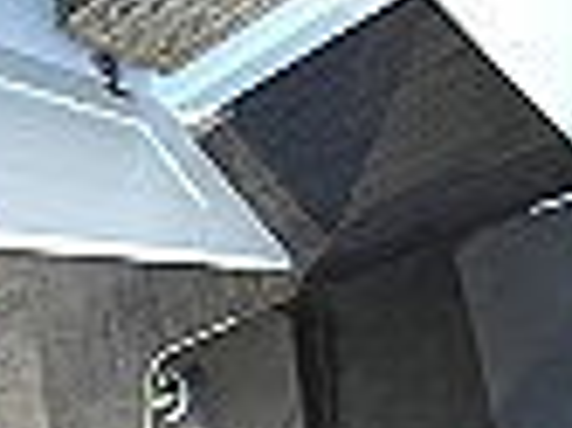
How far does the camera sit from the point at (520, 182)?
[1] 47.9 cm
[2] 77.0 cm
2
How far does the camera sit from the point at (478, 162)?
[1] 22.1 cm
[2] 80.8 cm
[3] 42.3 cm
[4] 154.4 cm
2
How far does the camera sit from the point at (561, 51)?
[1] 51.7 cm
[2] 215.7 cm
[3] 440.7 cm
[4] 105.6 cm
1
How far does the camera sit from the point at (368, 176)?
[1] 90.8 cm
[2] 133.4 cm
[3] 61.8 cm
1
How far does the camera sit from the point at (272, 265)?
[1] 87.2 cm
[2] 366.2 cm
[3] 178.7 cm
1
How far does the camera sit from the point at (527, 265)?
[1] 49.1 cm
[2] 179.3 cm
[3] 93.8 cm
1
